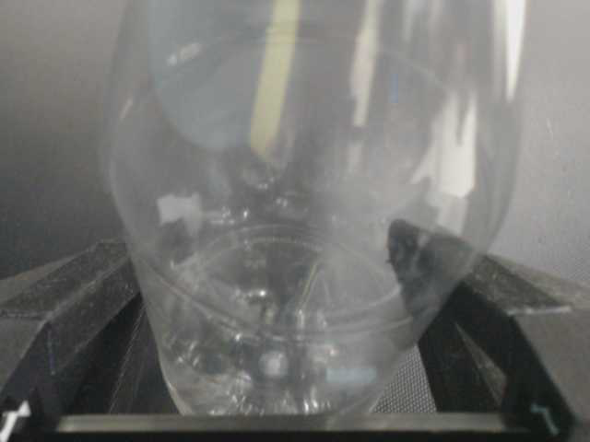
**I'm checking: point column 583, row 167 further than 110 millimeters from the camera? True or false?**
True

